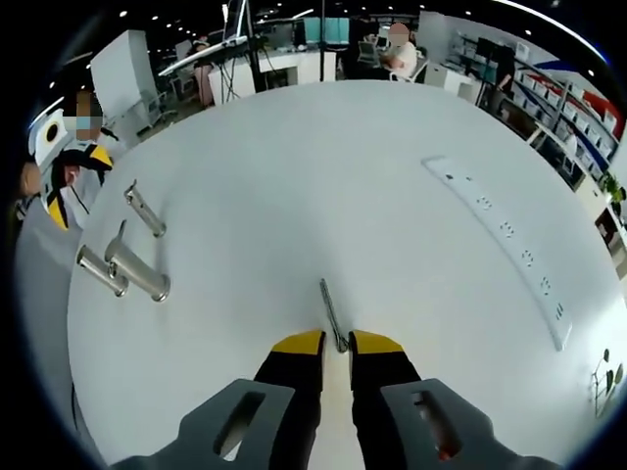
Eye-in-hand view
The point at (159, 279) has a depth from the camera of 5.0 inches.
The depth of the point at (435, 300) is 5.3 inches.
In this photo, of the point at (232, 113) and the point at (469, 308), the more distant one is the point at (232, 113).
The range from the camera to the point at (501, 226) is 7.0 inches.
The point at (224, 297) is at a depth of 5.4 inches.
